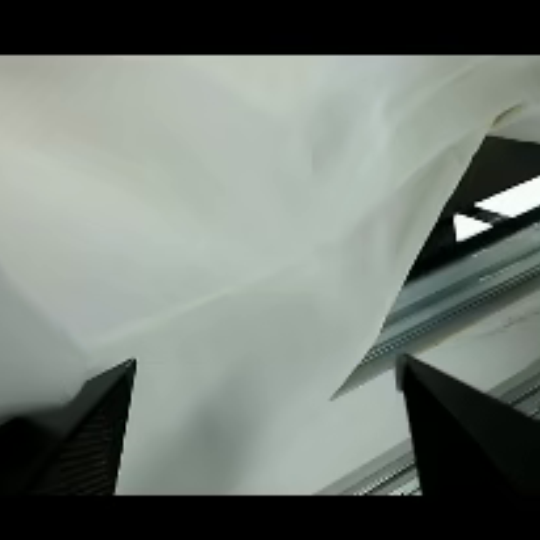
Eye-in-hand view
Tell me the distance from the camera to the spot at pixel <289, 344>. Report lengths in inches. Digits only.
12.4
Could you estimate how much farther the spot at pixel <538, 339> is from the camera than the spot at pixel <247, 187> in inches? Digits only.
5.9
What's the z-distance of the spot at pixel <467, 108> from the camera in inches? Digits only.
13.1
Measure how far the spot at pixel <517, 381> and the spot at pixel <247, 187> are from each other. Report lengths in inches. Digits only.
10.1
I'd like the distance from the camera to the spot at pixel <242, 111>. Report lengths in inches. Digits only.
10.4
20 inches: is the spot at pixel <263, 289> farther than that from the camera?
No.
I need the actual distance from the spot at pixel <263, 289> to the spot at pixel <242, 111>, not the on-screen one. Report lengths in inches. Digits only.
3.2
